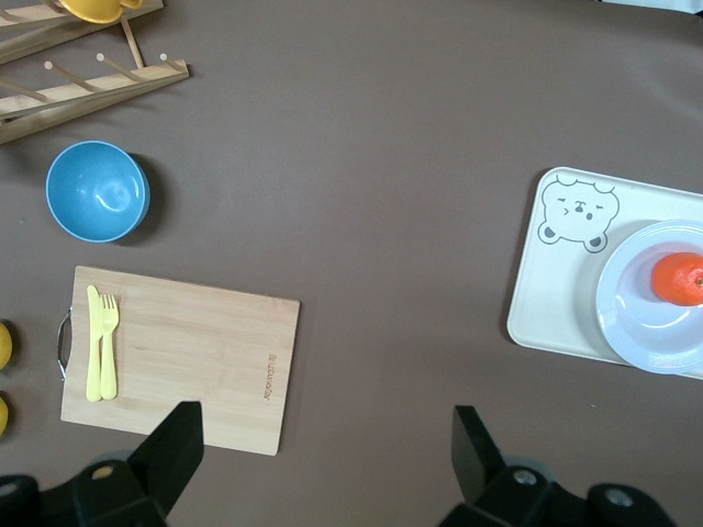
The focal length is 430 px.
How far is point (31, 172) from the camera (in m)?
0.62
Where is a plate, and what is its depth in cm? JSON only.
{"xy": [622, 322], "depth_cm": 63.1}
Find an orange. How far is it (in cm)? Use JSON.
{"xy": [681, 278], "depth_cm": 56.3}
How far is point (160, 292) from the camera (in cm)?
61.8
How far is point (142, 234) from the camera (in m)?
0.62
